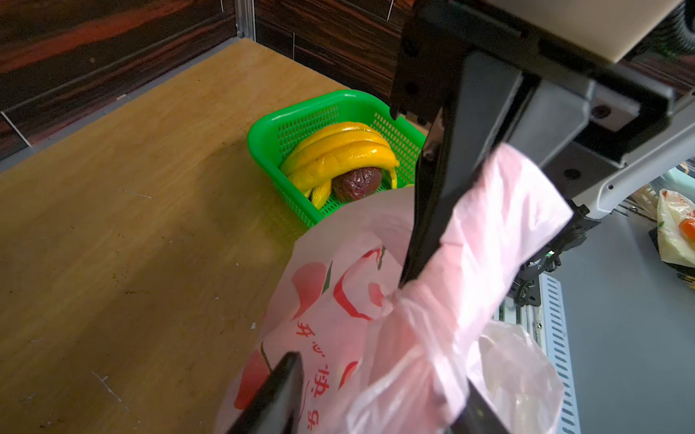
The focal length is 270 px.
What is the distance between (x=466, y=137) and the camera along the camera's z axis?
8.4 cm

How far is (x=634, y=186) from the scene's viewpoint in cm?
30.3

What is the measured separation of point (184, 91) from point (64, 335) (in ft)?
1.37

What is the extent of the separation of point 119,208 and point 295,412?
43.1cm

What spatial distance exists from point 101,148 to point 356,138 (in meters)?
0.39

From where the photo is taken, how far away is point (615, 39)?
8.5 centimetres

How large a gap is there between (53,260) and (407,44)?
45.0cm

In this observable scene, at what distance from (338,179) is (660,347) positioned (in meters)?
0.62

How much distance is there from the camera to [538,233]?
2.88 inches

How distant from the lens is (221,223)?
0.41 metres

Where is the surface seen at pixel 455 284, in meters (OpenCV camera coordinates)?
(0.027, 0.016, 0.065)

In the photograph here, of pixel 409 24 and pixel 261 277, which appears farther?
pixel 261 277

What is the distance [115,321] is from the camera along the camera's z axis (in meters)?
0.32

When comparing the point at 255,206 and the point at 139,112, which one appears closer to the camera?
the point at 255,206

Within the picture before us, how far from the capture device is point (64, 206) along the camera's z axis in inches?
14.83

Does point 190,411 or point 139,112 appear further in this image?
point 139,112

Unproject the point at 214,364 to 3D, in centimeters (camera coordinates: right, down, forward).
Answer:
(-14.7, 15.4, 31.3)

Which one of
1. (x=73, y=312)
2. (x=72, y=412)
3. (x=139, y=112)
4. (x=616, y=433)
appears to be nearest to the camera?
(x=72, y=412)

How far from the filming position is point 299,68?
26.24 inches

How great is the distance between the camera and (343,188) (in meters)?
0.42

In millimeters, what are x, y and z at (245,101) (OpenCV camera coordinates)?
(-205, -220, 560)

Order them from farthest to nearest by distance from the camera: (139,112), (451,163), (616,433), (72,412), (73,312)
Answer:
(139,112) > (616,433) > (73,312) > (72,412) > (451,163)

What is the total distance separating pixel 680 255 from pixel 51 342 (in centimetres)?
99.2
